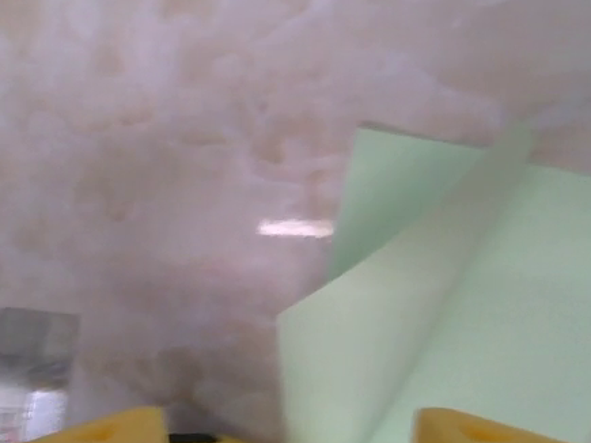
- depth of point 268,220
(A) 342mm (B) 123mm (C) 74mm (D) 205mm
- (D) 205mm
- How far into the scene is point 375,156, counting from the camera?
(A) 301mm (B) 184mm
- (B) 184mm
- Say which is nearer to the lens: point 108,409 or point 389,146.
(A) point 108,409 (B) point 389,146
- (B) point 389,146
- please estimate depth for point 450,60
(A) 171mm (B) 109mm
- (A) 171mm
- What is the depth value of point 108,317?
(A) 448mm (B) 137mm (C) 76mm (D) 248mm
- (D) 248mm
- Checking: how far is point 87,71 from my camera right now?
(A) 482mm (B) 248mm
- (B) 248mm
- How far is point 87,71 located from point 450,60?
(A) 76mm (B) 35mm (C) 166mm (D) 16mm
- (C) 166mm
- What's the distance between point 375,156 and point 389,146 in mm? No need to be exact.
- 6mm
